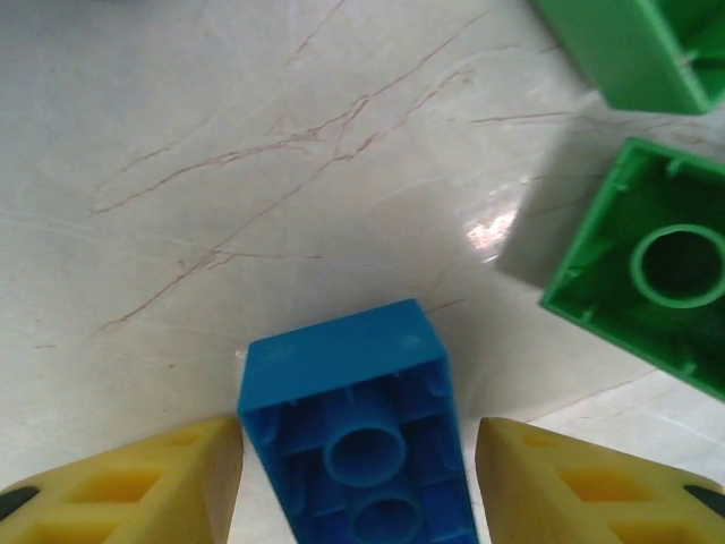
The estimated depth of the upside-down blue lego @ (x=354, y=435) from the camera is 7.6 centimetres.
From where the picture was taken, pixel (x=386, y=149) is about 7.6 centimetres away.
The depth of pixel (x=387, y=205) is 8.0 centimetres.
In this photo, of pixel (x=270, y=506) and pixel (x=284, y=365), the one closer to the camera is pixel (x=284, y=365).
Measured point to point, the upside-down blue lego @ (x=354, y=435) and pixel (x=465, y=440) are 3.9 centimetres apart.
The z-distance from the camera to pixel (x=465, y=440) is 10.3 centimetres.
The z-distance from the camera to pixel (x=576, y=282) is 8.5 centimetres.
